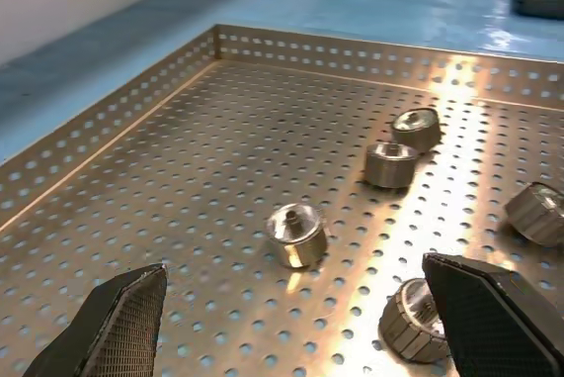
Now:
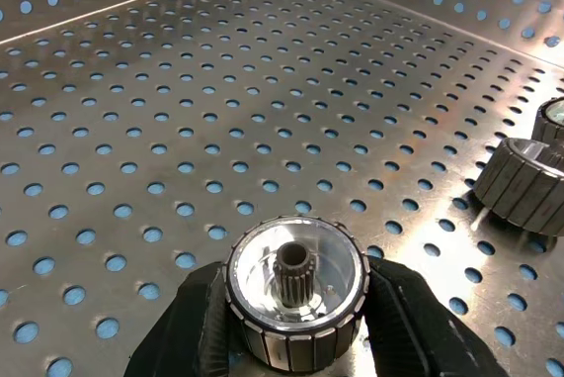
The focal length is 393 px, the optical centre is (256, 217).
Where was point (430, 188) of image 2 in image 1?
[343, 179]
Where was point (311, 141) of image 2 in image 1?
[274, 172]
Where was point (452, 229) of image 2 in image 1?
[356, 196]
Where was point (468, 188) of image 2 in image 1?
[362, 175]
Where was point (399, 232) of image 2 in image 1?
[328, 205]
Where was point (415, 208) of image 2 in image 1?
[336, 191]
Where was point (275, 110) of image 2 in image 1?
[249, 160]
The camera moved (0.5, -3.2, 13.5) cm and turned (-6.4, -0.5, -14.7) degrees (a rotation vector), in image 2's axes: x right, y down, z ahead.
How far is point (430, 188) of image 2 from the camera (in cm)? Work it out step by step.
Same point in image 1: (343, 179)
Lens distortion: small
Without the rotation = (343, 179) rotated by (6.4, 0.5, 14.7) degrees = (360, 159)
Disparity in x = 360 - 430 = -70 px
Pixels from centre = 360 - 256 = 104 px
Depth = (focal length × move right - pixels from centre × move ahead) / disparity = (393 × 0.5 - 104 × 13.5) / (-70) = (196.5 - 1404) / (-70) = -1207.5 / (-70) = 17.2 cm
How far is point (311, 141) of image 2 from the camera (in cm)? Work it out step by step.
Same point in image 1: (274, 172)
Lens distortion: small
Without the rotation = (274, 172) rotated by (6.4, 0.5, 14.7) degrees = (294, 134)
Disparity in x = 294 - 311 = -17 px
Pixels from centre = 294 - 256 = 38 px
Depth = (focal length × move right - pixels from centre × move ahead) / disparity = (393 × 0.5 - 38 × 13.5) / (-17) = (196.5 - 513) / (-17) = -316.5 / (-17) = 18.6 cm
